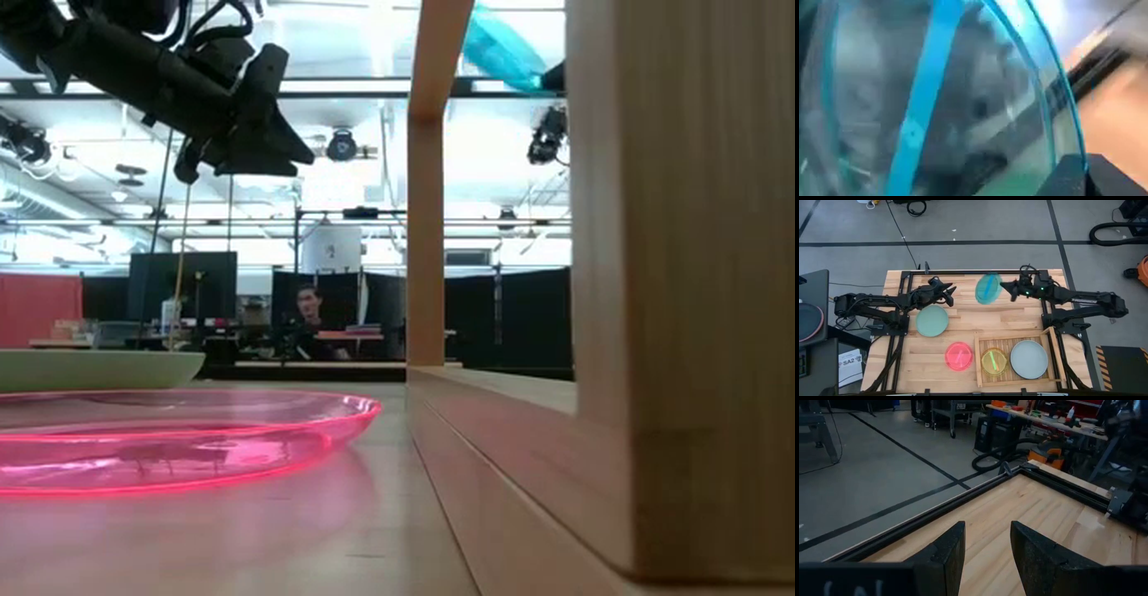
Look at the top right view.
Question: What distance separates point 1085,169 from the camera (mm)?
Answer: about 93 mm

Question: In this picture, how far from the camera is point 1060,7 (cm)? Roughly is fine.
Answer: about 379 cm

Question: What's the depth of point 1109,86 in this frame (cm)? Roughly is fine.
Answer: about 68 cm

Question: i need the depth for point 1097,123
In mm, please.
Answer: about 626 mm

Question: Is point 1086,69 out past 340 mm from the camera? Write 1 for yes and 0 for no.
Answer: 1

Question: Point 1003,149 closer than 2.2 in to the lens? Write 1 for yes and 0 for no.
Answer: 0

